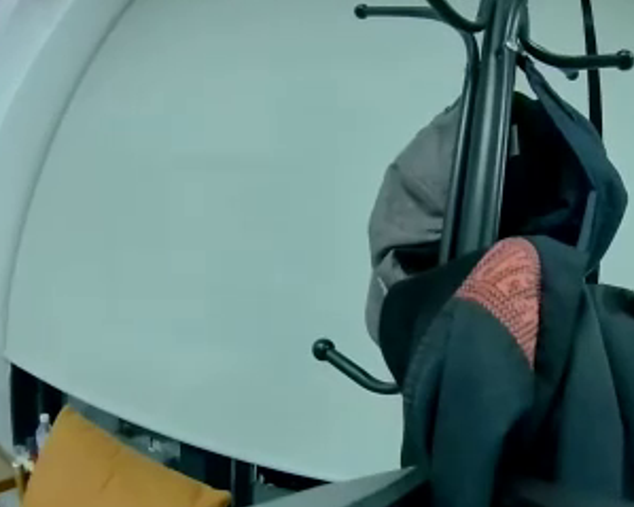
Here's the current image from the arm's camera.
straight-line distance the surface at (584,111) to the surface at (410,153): 0.64 m
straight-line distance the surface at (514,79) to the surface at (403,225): 0.16 m
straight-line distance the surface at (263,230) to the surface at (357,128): 0.30 m
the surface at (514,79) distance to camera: 0.23 m
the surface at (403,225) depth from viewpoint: 0.28 m
